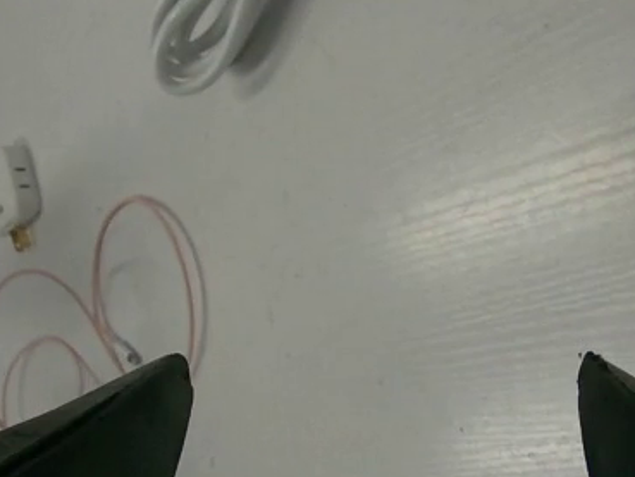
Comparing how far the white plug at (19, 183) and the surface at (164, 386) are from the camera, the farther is the white plug at (19, 183).
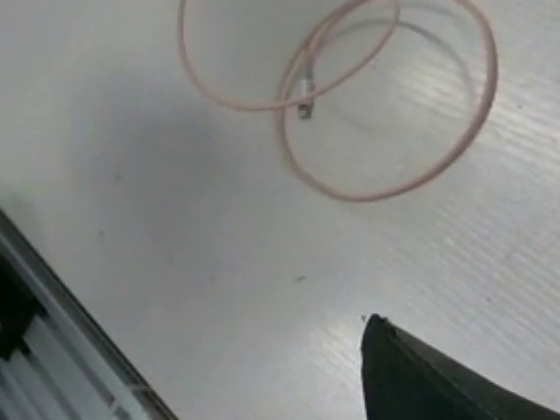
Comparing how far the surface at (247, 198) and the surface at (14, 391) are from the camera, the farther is the surface at (14, 391).
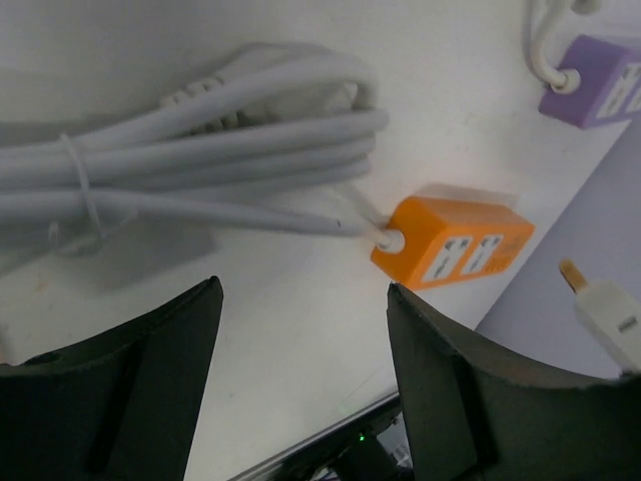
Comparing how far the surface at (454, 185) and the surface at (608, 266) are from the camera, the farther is the surface at (608, 266).
